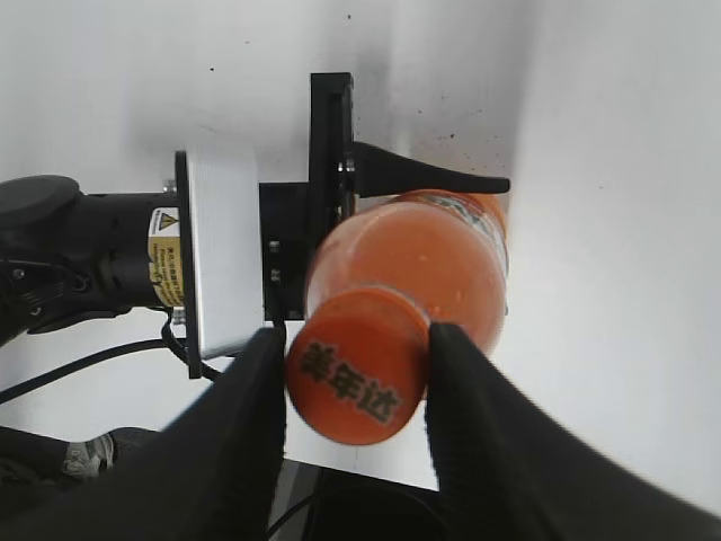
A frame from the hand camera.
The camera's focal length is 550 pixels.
Which of the orange cap at pixel x=356, y=365 or the label at pixel x=163, y=231 does not have the other one to its left, from the camera's view?
the label
Trimming one side off the image so that the label at pixel x=163, y=231 is cut out, which side goes, the right or left?
left
Moving at the same steady speed straight from the camera, which could the gripper reach last, the orange cap at pixel x=356, y=365 or the label at pixel x=163, y=231?
the label
